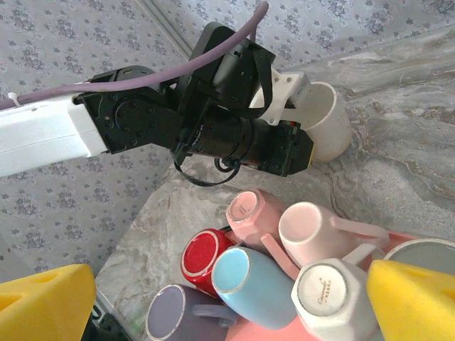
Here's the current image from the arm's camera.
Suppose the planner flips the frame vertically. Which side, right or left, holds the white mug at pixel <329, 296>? right
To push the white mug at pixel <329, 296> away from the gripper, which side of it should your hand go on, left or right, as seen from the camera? left
